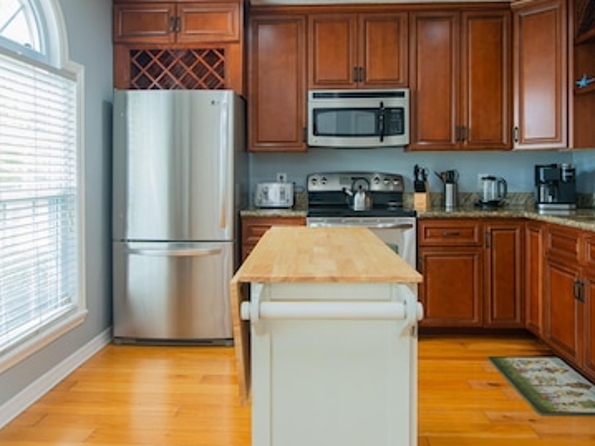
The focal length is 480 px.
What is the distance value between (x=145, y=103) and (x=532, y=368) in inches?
117

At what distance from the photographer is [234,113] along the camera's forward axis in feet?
10.7

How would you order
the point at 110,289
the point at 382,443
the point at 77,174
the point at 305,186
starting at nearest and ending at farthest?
1. the point at 382,443
2. the point at 77,174
3. the point at 110,289
4. the point at 305,186

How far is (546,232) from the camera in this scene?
3102mm

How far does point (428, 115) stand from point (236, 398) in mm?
2412

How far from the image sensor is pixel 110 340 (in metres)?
3.43

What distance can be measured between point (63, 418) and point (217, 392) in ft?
2.45

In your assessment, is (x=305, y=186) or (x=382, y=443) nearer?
(x=382, y=443)

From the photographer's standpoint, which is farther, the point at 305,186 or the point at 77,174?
the point at 305,186

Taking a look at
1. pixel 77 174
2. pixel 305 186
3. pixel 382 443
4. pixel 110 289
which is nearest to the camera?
pixel 382 443

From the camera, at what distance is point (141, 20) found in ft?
11.0

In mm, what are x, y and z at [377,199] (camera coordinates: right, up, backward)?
(659, 204, -3942)

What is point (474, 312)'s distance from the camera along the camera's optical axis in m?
3.46

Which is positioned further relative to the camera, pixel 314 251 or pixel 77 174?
pixel 77 174

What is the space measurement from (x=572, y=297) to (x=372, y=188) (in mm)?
1647

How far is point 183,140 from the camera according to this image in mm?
3176

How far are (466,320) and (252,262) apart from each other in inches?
97.2

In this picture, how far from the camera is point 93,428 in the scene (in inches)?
91.3

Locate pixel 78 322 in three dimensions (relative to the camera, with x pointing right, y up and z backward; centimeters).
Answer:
(-133, -59, -299)

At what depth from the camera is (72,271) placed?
2937 mm

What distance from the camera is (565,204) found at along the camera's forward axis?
11.3ft

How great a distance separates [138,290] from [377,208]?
194cm

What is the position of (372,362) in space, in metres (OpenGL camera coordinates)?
(0.21, -0.39, -1.40)
